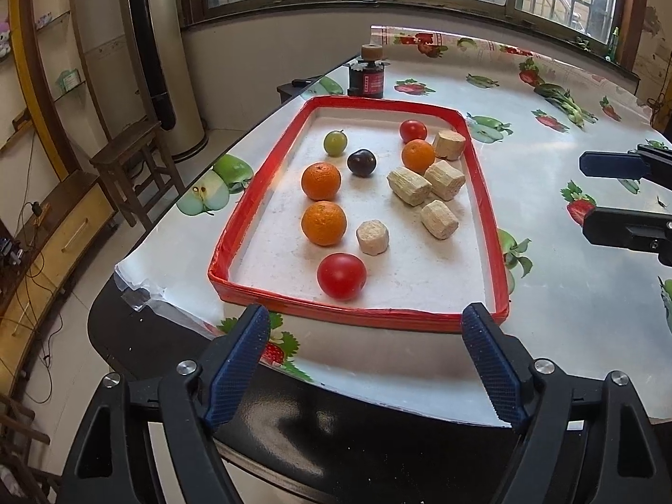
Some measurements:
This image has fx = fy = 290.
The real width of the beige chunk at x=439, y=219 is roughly 3.1 centimeters.
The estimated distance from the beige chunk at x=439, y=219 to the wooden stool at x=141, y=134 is 150.2 centimeters.
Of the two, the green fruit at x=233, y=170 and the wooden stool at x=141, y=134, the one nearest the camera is the green fruit.
